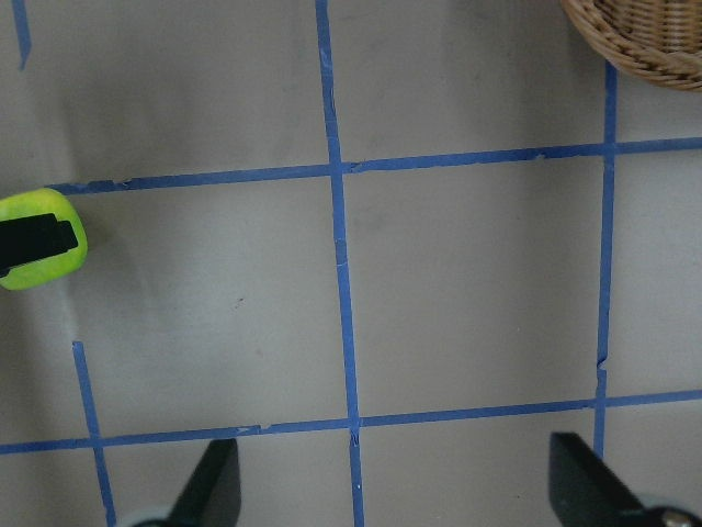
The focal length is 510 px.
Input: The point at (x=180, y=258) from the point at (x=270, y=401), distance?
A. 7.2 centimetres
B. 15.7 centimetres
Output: B
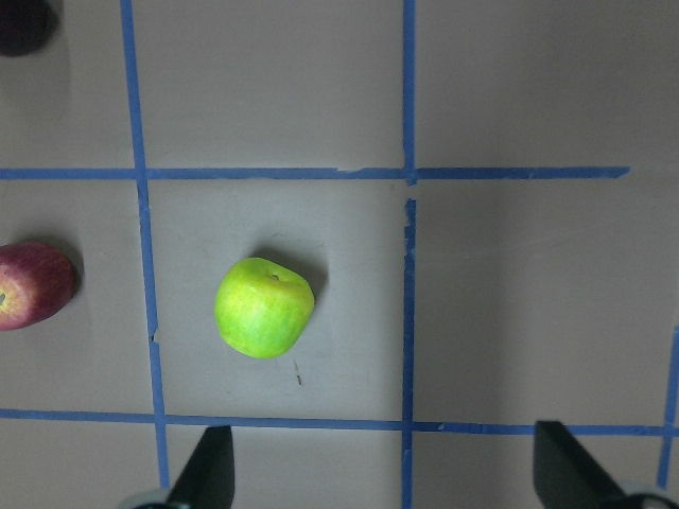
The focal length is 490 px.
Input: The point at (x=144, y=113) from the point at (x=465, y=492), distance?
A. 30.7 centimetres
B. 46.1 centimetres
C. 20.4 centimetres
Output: B
